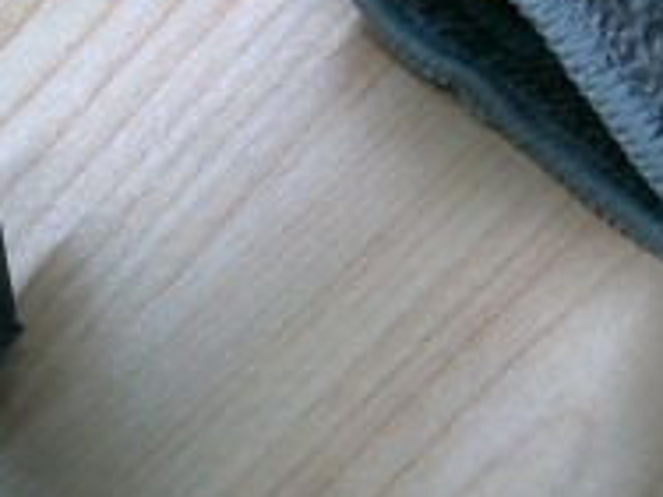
Tell me how far into the scene the spot at pixel (647, 340) sits, measured from the camera. I need it in m. No need to be exact.
0.10 m.
What is the distance between the camera and the spot at pixel (566, 114) in m? No need to be exact.
0.09 m.
How far is the spot at pixel (647, 340) located from the spot at pixel (206, 424) in m? No need to be exact.
0.06 m.
distance from the spot at pixel (566, 114) to the spot at pixel (178, 290) in m? No need to be exact.
0.05 m.
From the camera, how far is the spot at pixel (178, 290) in m? No need to be exact.
0.10 m.
depth of the spot at pixel (206, 424)
I need it in m. No need to be exact.
0.09 m.
the depth at the spot at pixel (37, 33) in m? No need to be exact.
0.11 m.
